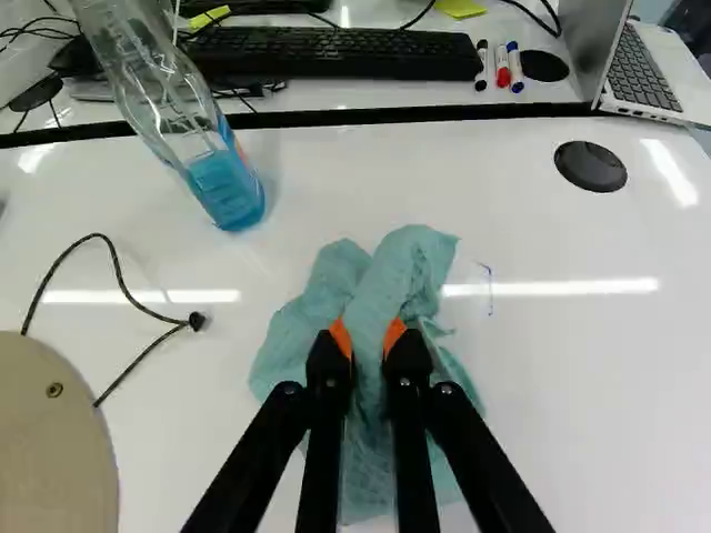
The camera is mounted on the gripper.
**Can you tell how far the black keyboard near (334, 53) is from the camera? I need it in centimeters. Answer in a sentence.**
From the viewpoint of this photo, the black keyboard near (334, 53) is 37.8 cm away.

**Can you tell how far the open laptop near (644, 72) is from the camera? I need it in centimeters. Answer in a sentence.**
From the viewpoint of this photo, the open laptop near (644, 72) is 39.5 cm away.

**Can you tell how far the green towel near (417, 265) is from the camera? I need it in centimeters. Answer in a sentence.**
From the viewpoint of this photo, the green towel near (417, 265) is 17.3 cm away.

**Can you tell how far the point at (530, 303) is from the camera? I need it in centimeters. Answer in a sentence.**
From the viewpoint of this photo, the point at (530, 303) is 25.7 cm away.

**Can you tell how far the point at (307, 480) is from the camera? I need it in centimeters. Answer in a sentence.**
From the viewpoint of this photo, the point at (307, 480) is 8.8 cm away.

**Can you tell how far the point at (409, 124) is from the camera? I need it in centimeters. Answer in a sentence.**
From the viewpoint of this photo, the point at (409, 124) is 36.6 cm away.

